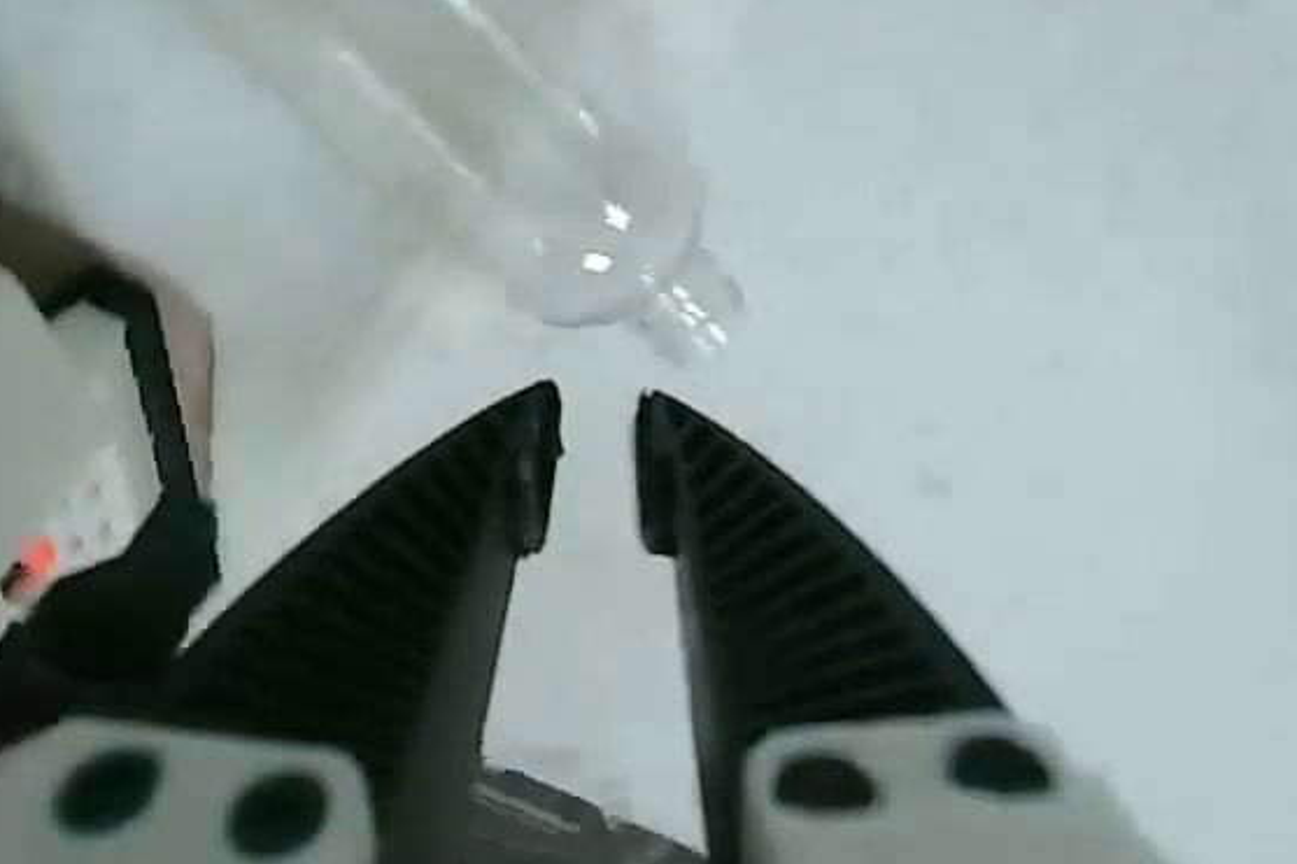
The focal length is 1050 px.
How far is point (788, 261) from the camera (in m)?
0.218
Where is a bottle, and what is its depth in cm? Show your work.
Position in the image: (345, 10)
Endpoints: (371, 186), (512, 38)
Apparent size = sqrt((512 - 371)^2 + (186 - 38)^2) = 204 px
Physical size: about 4.2 cm
Depth = focal length * physical size / apparent size = 1050 * 4.2 / 204 = 21.6 cm
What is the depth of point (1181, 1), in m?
0.195
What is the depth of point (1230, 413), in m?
0.230
